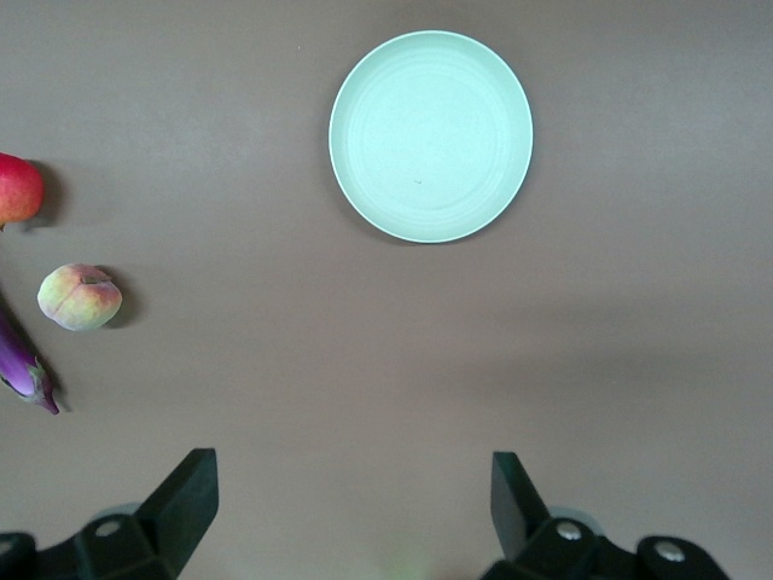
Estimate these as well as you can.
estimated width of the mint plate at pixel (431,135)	0.229 m
